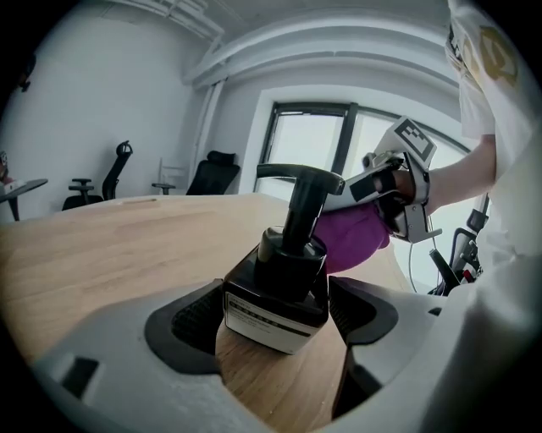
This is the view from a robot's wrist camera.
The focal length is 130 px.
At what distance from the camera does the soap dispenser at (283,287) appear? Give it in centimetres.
approximately 8.1 centimetres
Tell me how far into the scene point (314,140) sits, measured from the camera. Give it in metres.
approximately 1.206 metres
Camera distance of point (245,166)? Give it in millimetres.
approximately 1318 millimetres
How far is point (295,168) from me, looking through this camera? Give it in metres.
approximately 0.060 metres
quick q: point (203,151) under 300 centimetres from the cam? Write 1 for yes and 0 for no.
1
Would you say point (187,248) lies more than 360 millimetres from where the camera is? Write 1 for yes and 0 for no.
0
